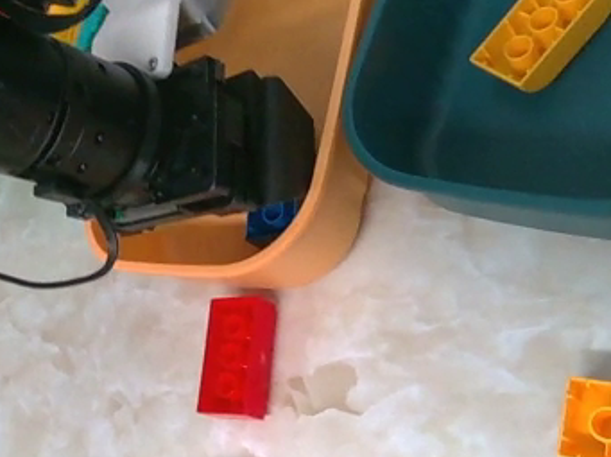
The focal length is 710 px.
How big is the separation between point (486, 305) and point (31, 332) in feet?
1.087

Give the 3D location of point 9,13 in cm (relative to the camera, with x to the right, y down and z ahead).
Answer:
(-10.3, -7.6, 23.9)

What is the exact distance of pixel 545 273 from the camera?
12.96 inches

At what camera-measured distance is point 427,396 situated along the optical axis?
334 mm

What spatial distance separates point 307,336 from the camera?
37.8 cm

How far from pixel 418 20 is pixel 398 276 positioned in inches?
5.01

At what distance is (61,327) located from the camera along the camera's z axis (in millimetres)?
484

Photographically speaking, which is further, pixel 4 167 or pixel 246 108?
pixel 246 108

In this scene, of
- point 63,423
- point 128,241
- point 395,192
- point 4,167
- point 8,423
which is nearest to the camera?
point 4,167

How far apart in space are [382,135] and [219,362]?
0.145m

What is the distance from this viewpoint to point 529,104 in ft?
1.180

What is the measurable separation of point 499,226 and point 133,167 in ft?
0.572

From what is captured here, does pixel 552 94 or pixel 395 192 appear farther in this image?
pixel 395 192

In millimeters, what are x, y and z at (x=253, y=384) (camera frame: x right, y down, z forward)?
(-27, 81, 363)

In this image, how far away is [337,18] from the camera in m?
0.445

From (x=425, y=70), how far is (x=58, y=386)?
31.0cm

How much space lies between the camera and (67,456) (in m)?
0.435

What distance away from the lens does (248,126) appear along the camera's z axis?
1.020ft

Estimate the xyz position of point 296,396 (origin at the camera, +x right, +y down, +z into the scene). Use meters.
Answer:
(-0.005, 0.088, 0.369)

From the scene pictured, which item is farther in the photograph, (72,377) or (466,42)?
(72,377)

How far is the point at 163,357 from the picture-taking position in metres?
0.424

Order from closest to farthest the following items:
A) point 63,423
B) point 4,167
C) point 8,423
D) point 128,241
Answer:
1. point 4,167
2. point 128,241
3. point 63,423
4. point 8,423

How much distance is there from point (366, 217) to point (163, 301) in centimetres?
14.2
